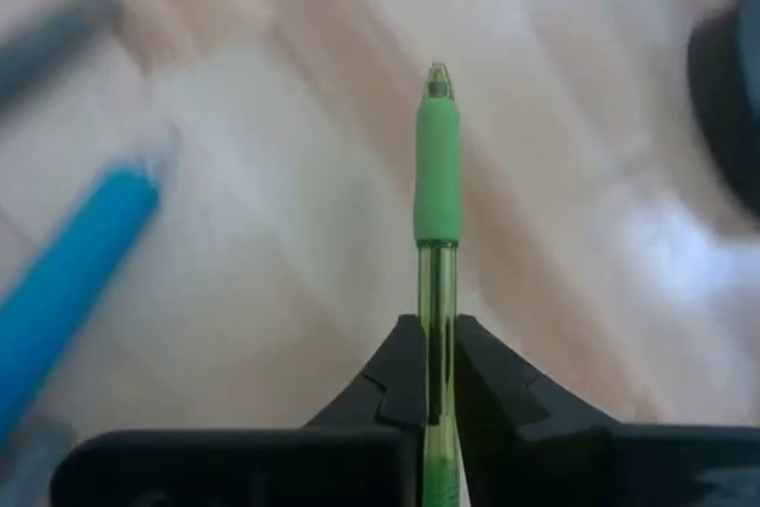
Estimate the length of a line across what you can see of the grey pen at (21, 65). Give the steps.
True span: about 1.2 cm
Opposite edges: (4, 41), (34, 83)
Span in the image = sqrt((34 - 4)^2 + (83 - 41)^2) = 52 px
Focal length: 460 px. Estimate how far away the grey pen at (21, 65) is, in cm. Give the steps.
Distance from the camera = focal length * true span / span in the image = 460 * 1.2 / 52 = 10.6 cm
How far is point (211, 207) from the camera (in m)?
0.12
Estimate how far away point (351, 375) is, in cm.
13.0
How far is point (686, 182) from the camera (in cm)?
24.1
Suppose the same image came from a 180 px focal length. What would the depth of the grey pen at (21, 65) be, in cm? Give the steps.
Distance from the camera = focal length * true span / span in the image = 180 * 1.2 / 52 = 4.2 cm
